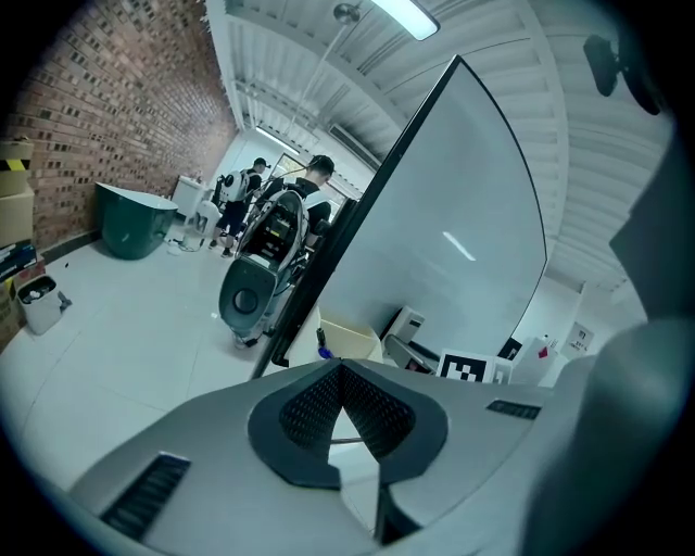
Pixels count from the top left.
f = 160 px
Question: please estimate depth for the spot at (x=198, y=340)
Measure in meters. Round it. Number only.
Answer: 0.92

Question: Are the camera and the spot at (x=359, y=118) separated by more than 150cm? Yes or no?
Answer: Yes.

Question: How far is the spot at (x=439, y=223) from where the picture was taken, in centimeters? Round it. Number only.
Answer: 31

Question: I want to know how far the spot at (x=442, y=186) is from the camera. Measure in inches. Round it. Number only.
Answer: 11

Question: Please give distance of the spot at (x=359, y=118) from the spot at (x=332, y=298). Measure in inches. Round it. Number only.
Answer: 117

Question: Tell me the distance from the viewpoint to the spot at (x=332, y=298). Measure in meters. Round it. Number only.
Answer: 0.29

